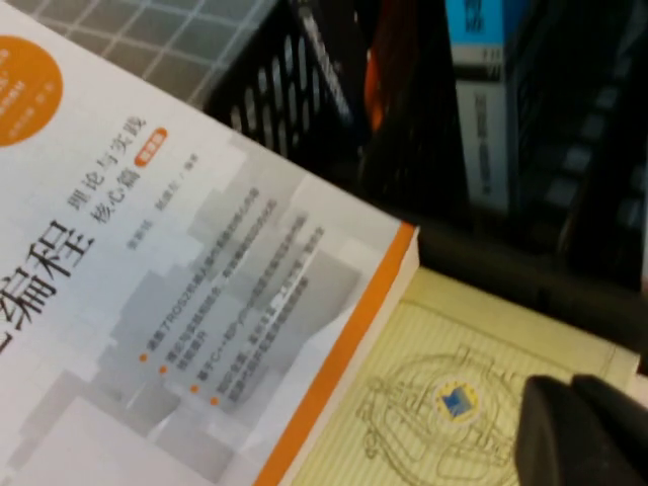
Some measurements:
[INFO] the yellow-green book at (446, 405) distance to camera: 233 mm.
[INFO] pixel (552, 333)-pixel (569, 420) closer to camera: Pixel (569, 420).
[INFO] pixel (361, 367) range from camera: 246 mm.
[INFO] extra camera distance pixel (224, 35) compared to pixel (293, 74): 111 mm.
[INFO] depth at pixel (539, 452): 104 mm.
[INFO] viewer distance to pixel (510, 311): 247 mm.
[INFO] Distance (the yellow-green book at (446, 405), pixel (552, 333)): 51 mm.
